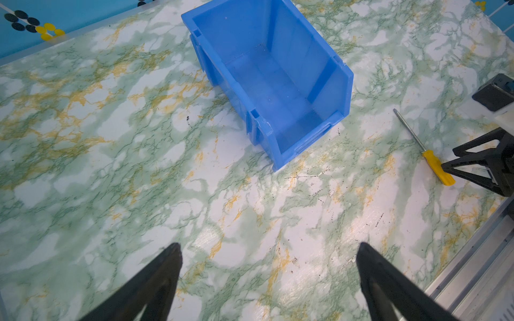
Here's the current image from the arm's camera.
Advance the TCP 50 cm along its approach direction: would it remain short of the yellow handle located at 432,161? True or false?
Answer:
False
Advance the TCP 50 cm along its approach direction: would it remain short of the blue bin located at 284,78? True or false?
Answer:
False
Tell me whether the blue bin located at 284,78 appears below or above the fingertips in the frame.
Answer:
Above
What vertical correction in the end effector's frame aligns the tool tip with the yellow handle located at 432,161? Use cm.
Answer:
8.6 down
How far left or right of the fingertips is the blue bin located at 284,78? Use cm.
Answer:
4.3 to the right
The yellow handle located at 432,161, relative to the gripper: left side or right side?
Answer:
right
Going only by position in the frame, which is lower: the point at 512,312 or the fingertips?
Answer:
The point at 512,312
